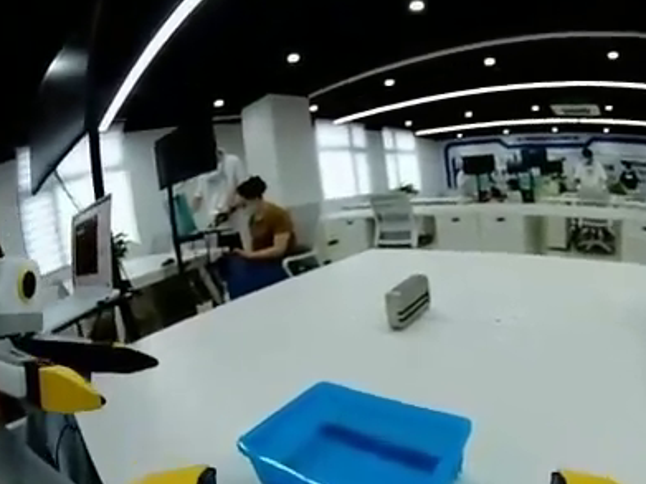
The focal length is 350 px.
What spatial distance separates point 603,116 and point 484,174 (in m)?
2.329

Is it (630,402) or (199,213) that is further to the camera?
(199,213)

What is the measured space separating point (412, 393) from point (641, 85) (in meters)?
5.257

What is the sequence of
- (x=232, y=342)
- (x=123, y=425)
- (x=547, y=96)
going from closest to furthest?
(x=123, y=425) → (x=232, y=342) → (x=547, y=96)

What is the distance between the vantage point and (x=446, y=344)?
1.565 feet

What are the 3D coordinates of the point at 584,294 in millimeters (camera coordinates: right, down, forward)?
(530, 89, 564)

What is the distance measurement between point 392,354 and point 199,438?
29.4 centimetres

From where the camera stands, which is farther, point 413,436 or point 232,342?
point 232,342

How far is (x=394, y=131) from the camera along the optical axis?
5.404m

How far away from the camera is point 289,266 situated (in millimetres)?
2124

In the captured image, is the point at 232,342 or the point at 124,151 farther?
the point at 124,151

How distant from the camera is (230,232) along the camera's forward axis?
244.0 cm

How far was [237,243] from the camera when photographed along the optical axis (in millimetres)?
2427

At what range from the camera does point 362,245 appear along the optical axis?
3.257 meters

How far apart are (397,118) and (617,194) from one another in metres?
3.603

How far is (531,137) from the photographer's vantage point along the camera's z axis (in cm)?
479.5

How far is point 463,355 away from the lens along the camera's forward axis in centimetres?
43.4

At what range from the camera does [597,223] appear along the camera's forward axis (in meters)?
3.660

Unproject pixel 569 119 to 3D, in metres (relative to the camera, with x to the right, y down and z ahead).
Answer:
(3.757, -2.177, 4.336)

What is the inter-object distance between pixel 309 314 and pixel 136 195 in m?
3.745

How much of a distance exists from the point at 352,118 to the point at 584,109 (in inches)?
143.15

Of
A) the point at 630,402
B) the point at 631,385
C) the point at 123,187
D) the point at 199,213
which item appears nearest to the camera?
the point at 630,402

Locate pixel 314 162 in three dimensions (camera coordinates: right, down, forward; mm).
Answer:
(-122, -995, 4305)
